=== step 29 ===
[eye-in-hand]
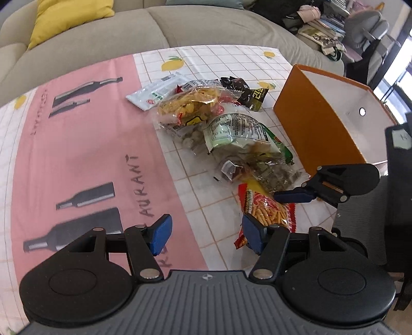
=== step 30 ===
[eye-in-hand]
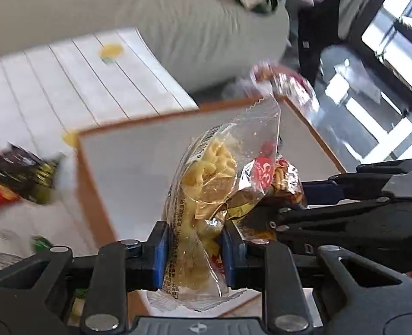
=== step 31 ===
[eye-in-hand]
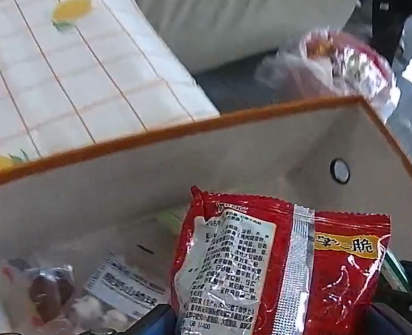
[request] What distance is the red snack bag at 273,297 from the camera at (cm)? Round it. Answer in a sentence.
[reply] The distance from the camera to the red snack bag at 273,297 comes out to 13cm.
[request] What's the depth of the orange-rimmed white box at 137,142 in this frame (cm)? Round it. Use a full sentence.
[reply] Relative to the camera, the orange-rimmed white box at 137,142 sits at a depth of 24cm.
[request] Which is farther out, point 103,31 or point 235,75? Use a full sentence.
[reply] Between point 103,31 and point 235,75, the more distant from the lens is point 235,75.
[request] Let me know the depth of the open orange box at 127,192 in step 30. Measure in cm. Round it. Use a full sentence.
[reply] The camera sees the open orange box at 127,192 in step 30 at a depth of 28cm.
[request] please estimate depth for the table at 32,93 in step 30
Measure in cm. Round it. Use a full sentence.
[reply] From where the picture was taken, the table at 32,93 in step 30 is about 45cm away.
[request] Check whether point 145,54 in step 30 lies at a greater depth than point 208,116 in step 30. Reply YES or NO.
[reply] YES
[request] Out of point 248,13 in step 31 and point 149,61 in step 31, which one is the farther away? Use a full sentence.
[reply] Of the pair point 248,13 in step 31 and point 149,61 in step 31, the one farther out is point 248,13 in step 31.
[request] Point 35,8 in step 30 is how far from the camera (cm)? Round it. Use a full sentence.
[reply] Looking through the camera, point 35,8 in step 30 is about 57cm away.
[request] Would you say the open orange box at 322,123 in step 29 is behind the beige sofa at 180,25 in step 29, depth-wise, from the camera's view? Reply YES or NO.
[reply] NO
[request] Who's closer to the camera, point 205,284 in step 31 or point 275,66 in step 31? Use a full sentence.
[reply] Point 205,284 in step 31 and point 275,66 in step 31 differ in depth, and the closer of them is point 205,284 in step 31.
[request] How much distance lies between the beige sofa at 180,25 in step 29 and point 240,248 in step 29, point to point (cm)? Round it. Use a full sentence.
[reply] The real-world distance between the beige sofa at 180,25 in step 29 and point 240,248 in step 29 is approximately 76cm.
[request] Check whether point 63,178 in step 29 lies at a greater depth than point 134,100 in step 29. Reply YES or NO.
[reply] NO
